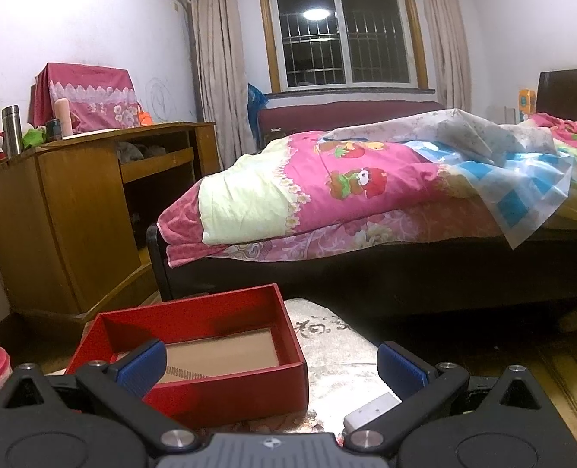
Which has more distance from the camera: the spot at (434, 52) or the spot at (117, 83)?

the spot at (434, 52)

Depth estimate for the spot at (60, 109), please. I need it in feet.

The camera is 2.9 ft from the spot at (60, 109).

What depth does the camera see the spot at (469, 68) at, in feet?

I'd say 8.1 ft.

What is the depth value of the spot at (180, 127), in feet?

About 4.5 ft from the camera.

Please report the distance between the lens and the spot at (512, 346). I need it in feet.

That's 2.2 ft.

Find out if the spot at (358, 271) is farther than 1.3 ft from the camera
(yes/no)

Yes.

